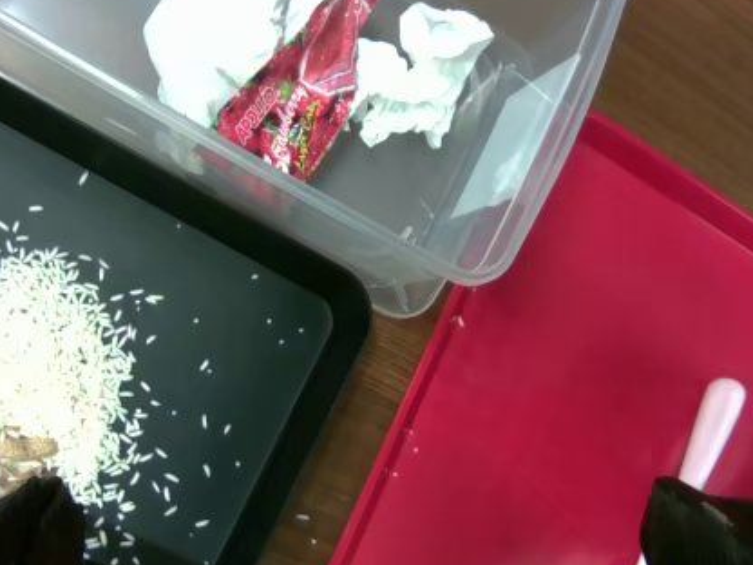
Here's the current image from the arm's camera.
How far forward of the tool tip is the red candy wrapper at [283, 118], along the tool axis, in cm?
23.7 cm along the approach axis.
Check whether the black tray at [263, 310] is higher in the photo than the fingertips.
Yes.
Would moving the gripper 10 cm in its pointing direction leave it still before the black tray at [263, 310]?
yes
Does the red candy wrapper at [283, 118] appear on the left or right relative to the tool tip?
Confirmed: left.
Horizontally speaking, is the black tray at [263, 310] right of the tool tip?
no
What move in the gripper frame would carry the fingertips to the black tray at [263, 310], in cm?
The gripper should go 5.2 cm left, 6.8 cm down and 20.4 cm forward.
